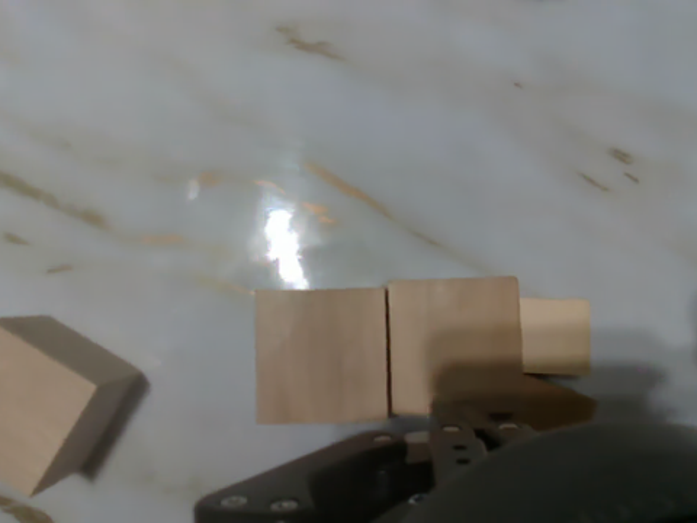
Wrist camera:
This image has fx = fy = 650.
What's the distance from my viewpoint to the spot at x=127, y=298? 292 mm
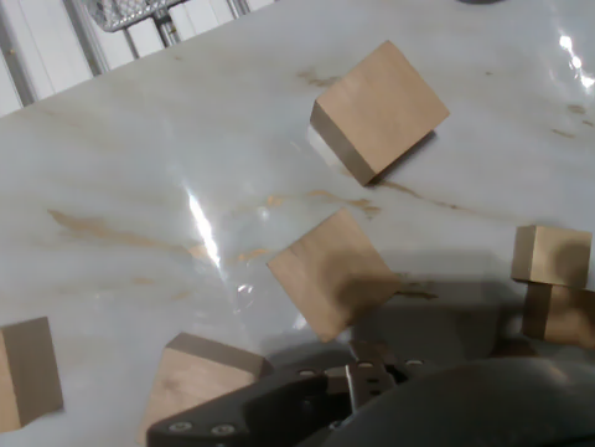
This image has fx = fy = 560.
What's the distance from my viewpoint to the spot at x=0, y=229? 324 mm
